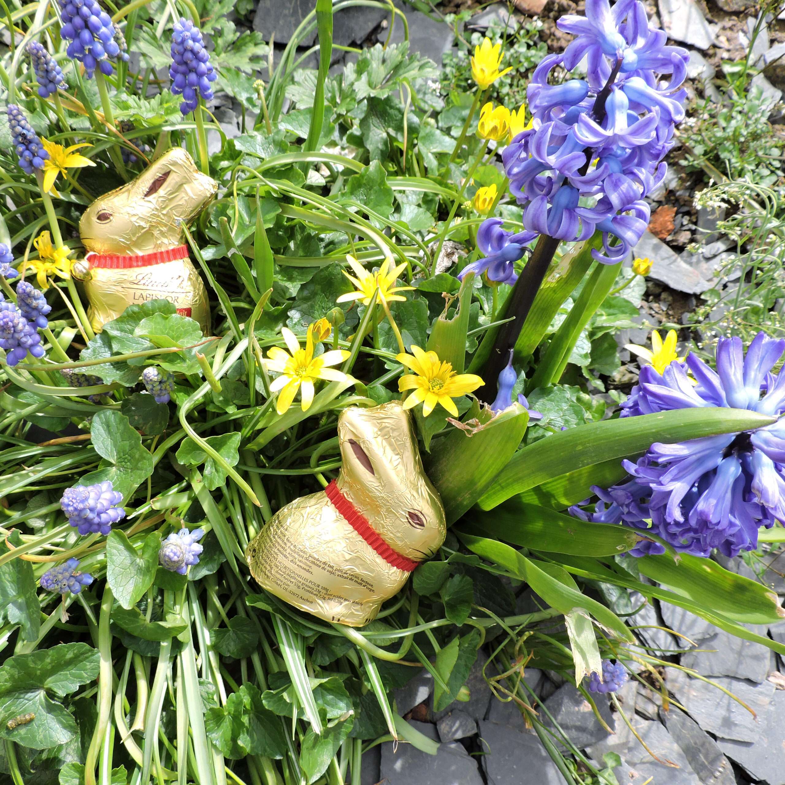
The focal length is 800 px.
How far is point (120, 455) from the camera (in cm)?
37.8
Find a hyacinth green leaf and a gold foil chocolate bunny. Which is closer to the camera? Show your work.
Hyacinth green leaf: at (610, 445), depth ≈ 32.6 cm
Gold foil chocolate bunny: at (354, 524), depth ≈ 37.4 cm
Compare the depths: 32.6 < 37.4
Closer: hyacinth green leaf
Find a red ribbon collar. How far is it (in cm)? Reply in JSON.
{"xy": [136, 258], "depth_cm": 40.3}
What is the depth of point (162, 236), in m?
0.405
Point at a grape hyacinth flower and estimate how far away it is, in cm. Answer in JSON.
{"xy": [190, 66], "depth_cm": 38.1}
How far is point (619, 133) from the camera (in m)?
0.296
